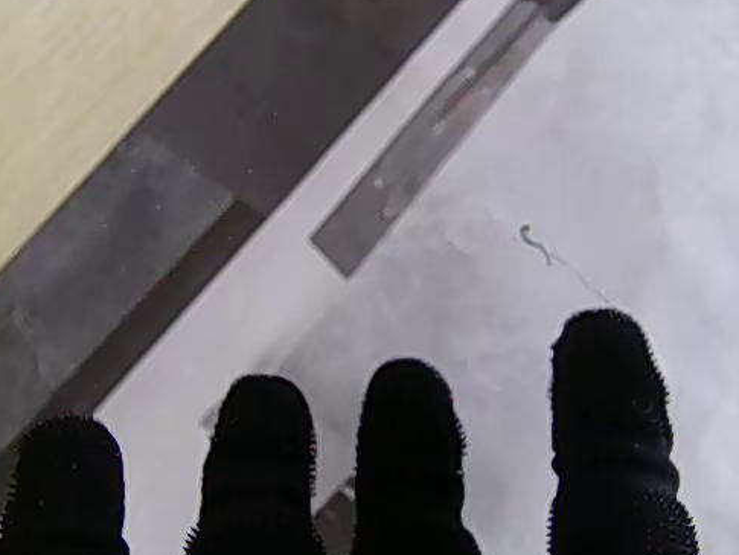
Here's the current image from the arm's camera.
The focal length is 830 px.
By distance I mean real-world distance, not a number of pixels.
Determine the distance from the point at (591, 180) to the point at (566, 28). roughly 11.4 cm
Now find how far the point at (665, 270) is from the point at (474, 331). roughly 13.3 cm
Checking: how far is the point at (156, 176) from my camera right now? roughly 49.7 cm
What is the distance between the camera and the point at (591, 180)? roughly 53.0 cm
